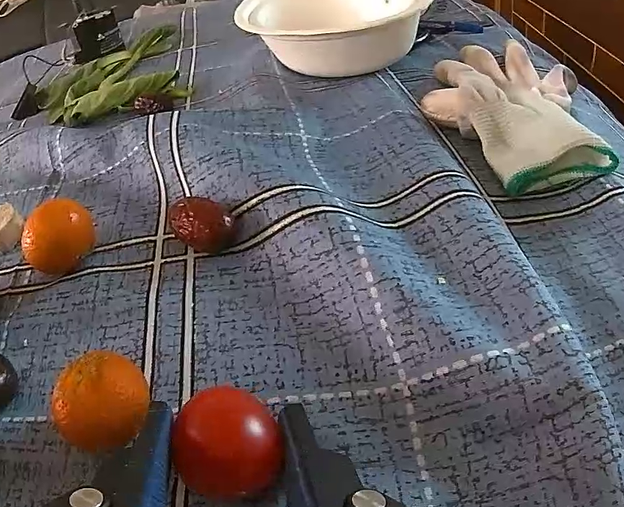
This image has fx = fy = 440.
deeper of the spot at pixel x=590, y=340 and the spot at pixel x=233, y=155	The spot at pixel x=233, y=155
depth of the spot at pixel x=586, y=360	5 in
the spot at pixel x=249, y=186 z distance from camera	7 in
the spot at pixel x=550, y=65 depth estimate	12 in
